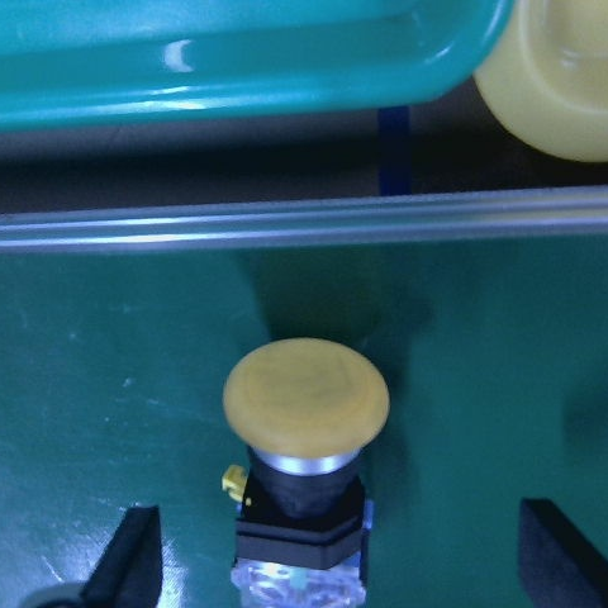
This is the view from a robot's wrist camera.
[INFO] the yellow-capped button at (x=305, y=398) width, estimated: 0.038 m.
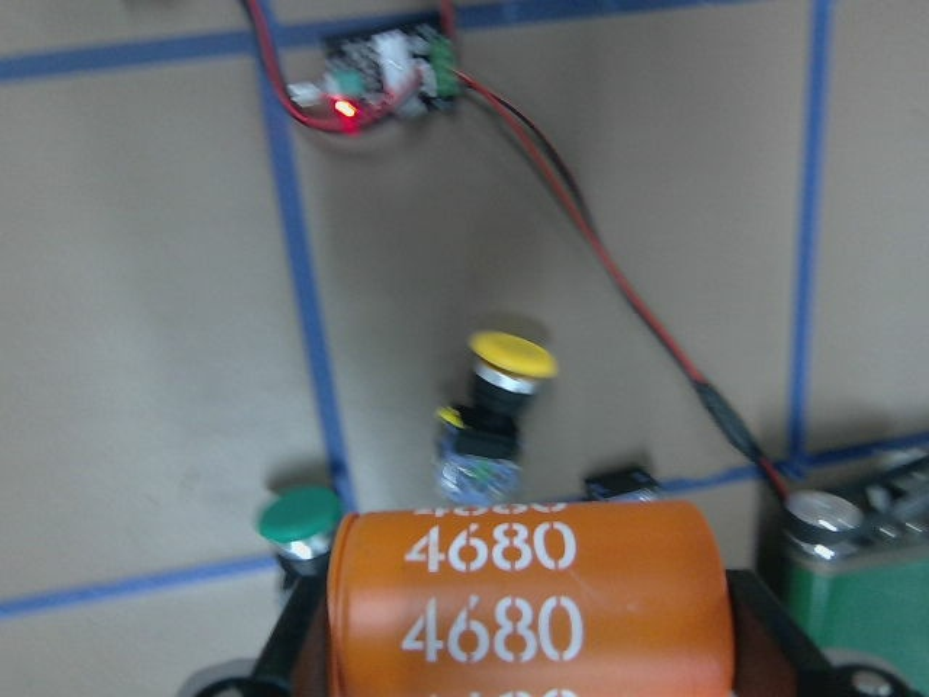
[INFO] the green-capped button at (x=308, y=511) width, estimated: 0.037 m.
